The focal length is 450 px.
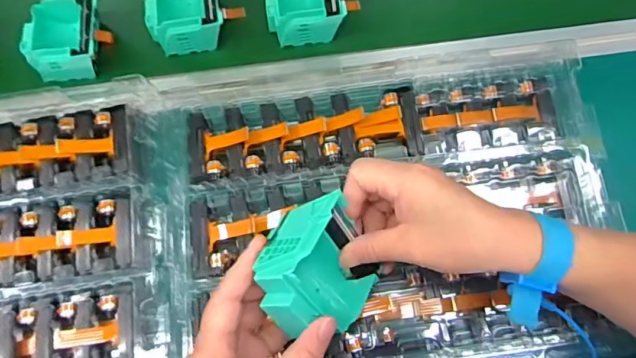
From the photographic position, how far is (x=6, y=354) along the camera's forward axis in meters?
0.389

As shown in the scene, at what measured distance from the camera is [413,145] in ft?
1.305

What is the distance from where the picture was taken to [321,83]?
443mm

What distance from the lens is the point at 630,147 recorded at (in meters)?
0.681

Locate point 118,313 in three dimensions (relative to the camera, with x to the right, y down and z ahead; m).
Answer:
(-0.164, 0.112, 0.387)

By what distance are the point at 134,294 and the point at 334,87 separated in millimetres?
253

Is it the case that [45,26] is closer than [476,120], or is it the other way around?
[476,120]

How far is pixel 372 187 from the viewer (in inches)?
11.40

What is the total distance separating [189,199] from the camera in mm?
404

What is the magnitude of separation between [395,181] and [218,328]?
0.137 metres

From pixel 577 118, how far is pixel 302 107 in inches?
9.92

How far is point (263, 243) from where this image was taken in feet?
0.956

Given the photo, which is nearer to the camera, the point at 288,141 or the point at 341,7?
the point at 288,141

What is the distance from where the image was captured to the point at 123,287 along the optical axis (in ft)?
1.286

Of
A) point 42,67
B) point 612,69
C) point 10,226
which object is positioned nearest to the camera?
point 10,226

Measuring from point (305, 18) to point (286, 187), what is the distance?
183 millimetres

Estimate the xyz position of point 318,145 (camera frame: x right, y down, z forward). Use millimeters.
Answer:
(2, -29, 409)

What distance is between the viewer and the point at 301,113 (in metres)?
0.421

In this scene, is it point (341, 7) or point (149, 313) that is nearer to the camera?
point (149, 313)

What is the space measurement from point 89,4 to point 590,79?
70.4 centimetres

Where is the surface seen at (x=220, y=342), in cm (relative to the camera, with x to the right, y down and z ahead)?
(-5.6, 9.5, 26.4)

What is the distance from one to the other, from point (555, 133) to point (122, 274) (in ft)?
1.338

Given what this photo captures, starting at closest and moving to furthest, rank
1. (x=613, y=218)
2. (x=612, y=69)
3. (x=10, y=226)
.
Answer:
(x=613, y=218) < (x=10, y=226) < (x=612, y=69)
